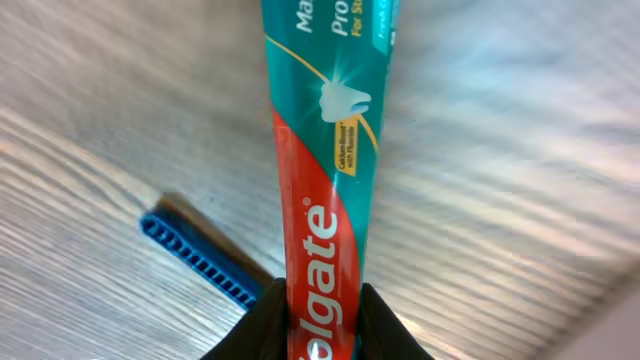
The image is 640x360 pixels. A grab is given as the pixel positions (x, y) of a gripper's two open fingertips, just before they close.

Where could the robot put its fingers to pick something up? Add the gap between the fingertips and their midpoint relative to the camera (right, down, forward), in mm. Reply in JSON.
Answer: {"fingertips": [[181, 272], [228, 228]], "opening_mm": 33, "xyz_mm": [-50, 30, 139]}

